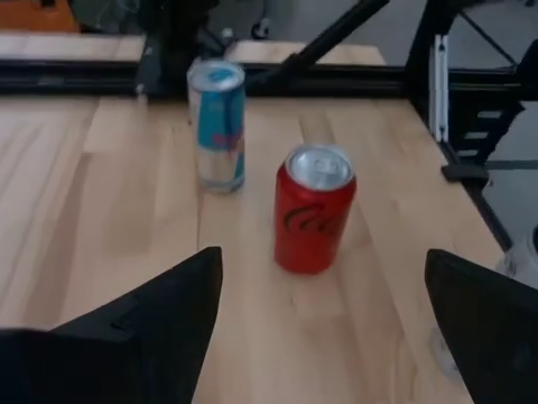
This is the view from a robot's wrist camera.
In OpenGL-style texture coordinates with v = 0 at the bottom of the image, which has the greater v, the blue can at 215,124 or the red can at 315,208? Answer: The blue can
Suppose the camera faces due south. Is the blue can at 215,124 on the west or east side of the red can at 315,208? Answer: East
If fog creeps into the image from the bottom edge, which of the red can at 315,208 or the blue can at 215,124 is swallowed first? Answer: The red can
Turn this picture upside down. Is the blue can at 215,124 then on the left or right of the red can at 315,208? Answer: Right
